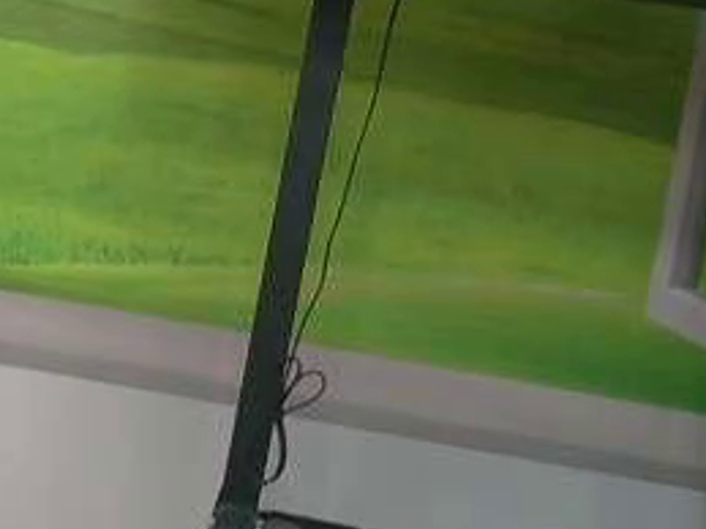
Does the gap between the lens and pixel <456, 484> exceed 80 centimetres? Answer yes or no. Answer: Yes.
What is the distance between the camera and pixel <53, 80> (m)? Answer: 1.230 metres.
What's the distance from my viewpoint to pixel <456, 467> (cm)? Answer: 123.2 centimetres.
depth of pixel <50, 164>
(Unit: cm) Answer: 121.9 centimetres.
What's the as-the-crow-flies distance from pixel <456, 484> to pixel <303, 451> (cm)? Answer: 17.6 centimetres.
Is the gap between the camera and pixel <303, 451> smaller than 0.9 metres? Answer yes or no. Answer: No.
